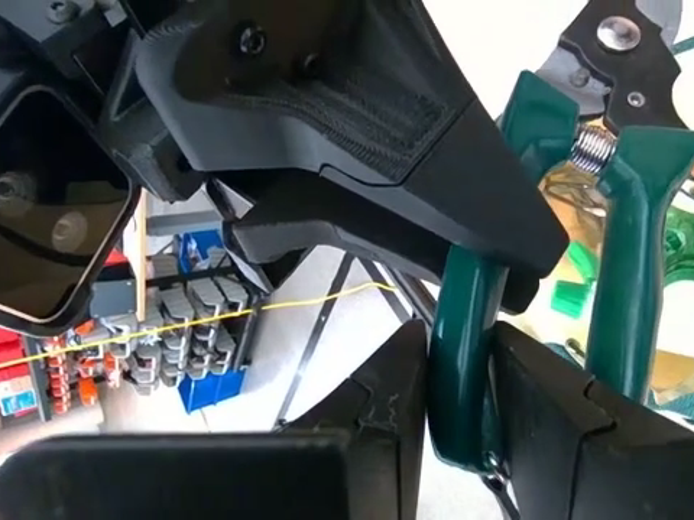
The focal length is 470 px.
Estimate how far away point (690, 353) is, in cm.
19.9
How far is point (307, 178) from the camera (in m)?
0.121
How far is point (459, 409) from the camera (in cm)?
9.0
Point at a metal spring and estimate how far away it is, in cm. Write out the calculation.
Location: (593, 146)
Edges: (584, 170), (602, 128)
Size in pixels = √((602 − 584)² + (170 − 128)²) = 46 px
True size ≈ 1.1 cm
Depth = focal length × true size / size in pixels = 470 × 1.1 / 46 = 11.2 cm
